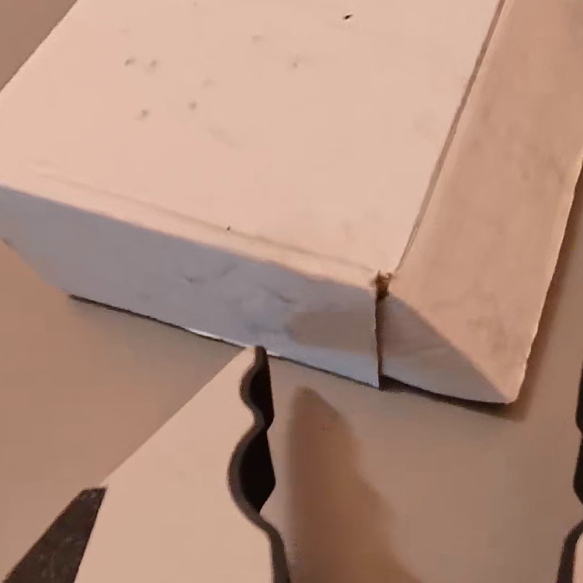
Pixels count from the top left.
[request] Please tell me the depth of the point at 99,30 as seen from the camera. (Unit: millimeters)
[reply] 181
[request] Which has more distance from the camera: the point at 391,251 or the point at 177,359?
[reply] point at 177,359
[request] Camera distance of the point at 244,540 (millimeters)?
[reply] 79
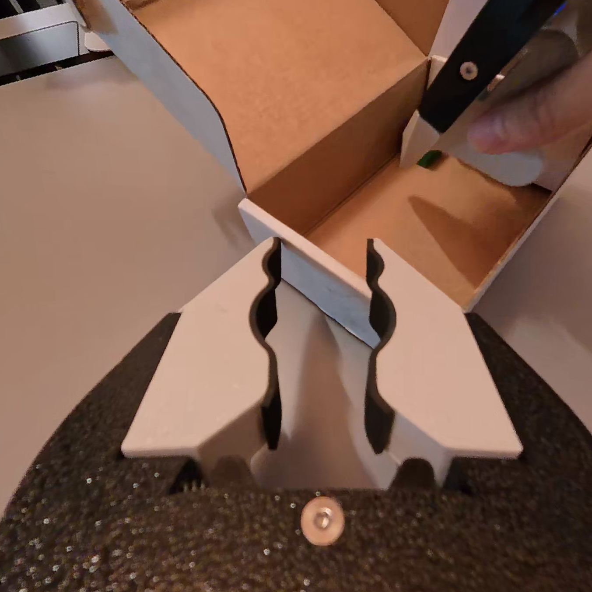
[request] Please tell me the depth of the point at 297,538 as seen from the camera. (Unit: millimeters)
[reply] 50
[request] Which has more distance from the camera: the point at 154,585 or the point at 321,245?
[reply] point at 321,245
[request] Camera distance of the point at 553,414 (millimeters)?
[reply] 66
